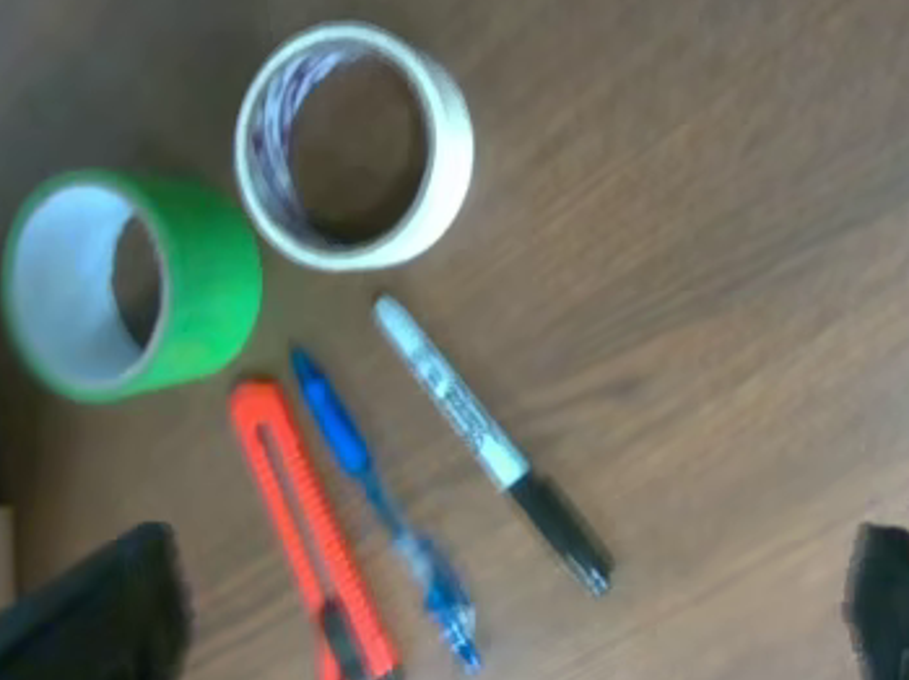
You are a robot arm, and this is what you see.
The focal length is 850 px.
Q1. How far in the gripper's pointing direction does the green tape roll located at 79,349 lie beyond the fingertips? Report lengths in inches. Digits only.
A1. 9.0

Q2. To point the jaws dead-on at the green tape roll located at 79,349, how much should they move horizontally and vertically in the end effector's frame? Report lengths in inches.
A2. left: 7.4 / down: 4.3

